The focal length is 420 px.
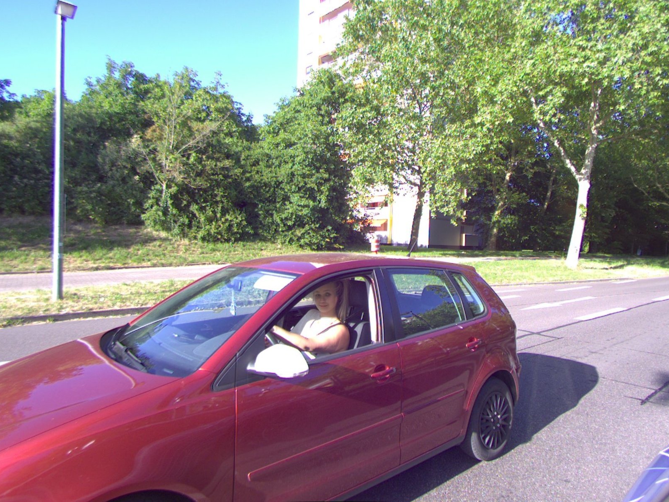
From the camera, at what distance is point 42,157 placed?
18.6 meters

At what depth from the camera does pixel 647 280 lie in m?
19.1

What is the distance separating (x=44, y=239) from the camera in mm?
16433

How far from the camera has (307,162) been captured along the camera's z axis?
906 inches

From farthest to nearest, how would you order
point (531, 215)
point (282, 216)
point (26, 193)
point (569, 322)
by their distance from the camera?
point (531, 215) > point (282, 216) > point (26, 193) > point (569, 322)

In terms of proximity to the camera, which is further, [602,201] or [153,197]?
[602,201]

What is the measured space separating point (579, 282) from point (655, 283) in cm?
324

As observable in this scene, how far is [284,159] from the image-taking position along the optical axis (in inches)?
914

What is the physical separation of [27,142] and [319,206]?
14.8 m

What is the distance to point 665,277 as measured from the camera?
2114 cm

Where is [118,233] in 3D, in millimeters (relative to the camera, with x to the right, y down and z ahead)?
(-9427, -732, 18210)

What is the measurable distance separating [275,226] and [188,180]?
515 centimetres

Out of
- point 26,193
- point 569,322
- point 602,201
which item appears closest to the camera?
point 569,322

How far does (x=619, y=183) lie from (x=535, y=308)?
44870 millimetres

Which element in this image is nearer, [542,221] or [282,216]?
[282,216]

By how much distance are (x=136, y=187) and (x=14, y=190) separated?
4666 mm

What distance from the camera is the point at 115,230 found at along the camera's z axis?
18.5 m

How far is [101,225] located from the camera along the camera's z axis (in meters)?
18.6

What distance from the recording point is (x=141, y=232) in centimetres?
1869

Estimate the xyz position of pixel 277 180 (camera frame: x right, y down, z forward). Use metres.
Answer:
(-3.10, -3.65, 22.35)

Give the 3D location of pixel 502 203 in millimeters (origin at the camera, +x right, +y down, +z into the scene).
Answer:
(14384, -3930, 35312)

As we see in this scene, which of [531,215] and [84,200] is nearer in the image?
[84,200]

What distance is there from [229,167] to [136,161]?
4.39m
